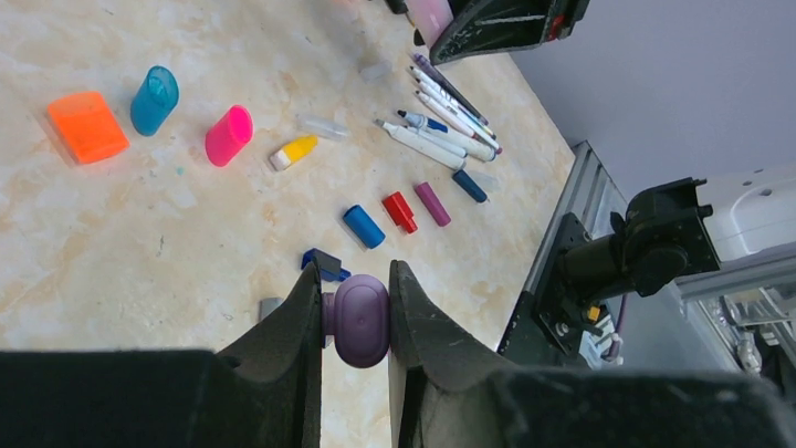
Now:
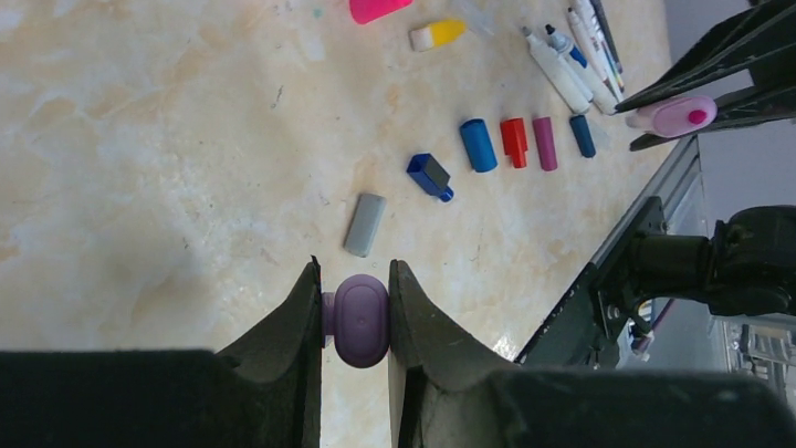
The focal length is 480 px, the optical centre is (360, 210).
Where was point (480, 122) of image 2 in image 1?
[357, 207]
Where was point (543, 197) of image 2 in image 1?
[449, 249]
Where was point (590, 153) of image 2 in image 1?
[482, 197]
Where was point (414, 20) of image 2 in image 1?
[270, 148]
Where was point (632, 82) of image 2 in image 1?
[505, 127]
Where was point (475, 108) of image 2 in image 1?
[354, 197]
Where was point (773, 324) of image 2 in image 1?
[738, 287]
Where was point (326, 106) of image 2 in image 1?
[208, 239]
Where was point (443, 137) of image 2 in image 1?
[329, 230]
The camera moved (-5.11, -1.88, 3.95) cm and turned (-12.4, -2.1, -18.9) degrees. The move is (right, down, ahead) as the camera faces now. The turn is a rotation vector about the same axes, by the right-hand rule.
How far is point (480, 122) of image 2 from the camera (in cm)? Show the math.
Match in image 1: (357, 207)
Lens distortion: small
With the camera's turn undone = (357, 207) rotated by (12.4, 2.1, 18.9) degrees = (393, 105)
Disparity in x = 393 - 480 = -87 px
Pixels from centre = 393 - 360 = 33 px
Depth = (focal length * move right - pixels from centre * move ahead) / disparity = (480 * (-5.11) - 33 * 3.95) / (-87) = (-2452.8 - 130.35) / (-87) = -2583.15 / (-87) = 29.7 cm
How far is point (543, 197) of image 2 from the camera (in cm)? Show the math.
Match in image 1: (449, 249)
Lens distortion: small
With the camera's turn undone = (449, 249) rotated by (12.4, 2.1, 18.9) degrees = (466, 176)
Disparity in x = 466 - 543 = -77 px
Pixels from centre = 466 - 360 = 106 px
Depth = (focal length * move right - pixels from centre * move ahead) / disparity = (480 * (-5.11) - 106 * 3.95) / (-77) = (-2452.8 - 418.7) / (-77) = -2871.5 / (-77) = 37.3 cm
